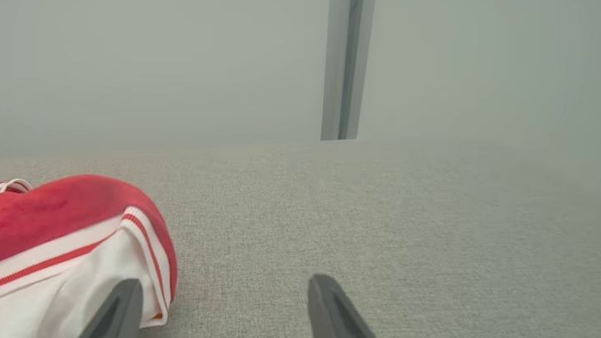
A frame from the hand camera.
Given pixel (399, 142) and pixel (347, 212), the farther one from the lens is pixel (399, 142).
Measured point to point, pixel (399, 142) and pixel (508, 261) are 21.6 centimeters apart.
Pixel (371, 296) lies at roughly 23.1 centimeters from the camera.
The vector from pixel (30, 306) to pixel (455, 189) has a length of 32.0 centimeters.
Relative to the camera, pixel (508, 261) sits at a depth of 27.5 centimeters.
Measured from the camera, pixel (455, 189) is 36.2 centimeters away.
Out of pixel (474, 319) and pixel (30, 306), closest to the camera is pixel (30, 306).
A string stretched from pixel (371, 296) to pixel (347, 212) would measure 8.9 centimeters.
